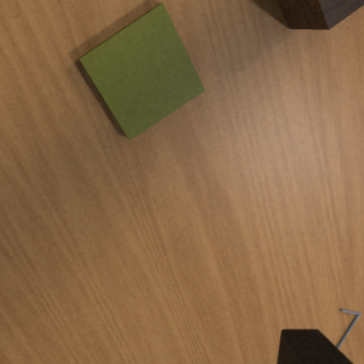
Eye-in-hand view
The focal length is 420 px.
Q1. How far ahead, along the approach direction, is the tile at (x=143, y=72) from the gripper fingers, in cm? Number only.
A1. 23

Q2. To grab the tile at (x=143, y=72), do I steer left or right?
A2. right

